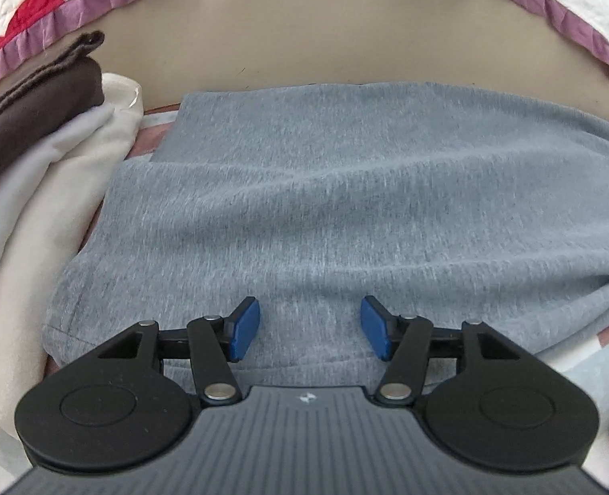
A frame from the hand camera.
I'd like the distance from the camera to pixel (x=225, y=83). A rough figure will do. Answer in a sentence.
The distance between the lens and pixel (x=225, y=83) is 33 centimetres.
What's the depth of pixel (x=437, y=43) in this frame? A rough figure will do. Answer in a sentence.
The distance from the camera to pixel (x=437, y=43) is 29 centimetres.
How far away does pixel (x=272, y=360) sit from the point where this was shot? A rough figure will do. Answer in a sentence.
The range from the camera to pixel (x=272, y=360) is 14 centimetres.
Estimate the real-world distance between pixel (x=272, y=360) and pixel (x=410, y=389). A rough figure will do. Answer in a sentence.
Between pixel (x=272, y=360) and pixel (x=410, y=389), the distance is 9 centimetres.
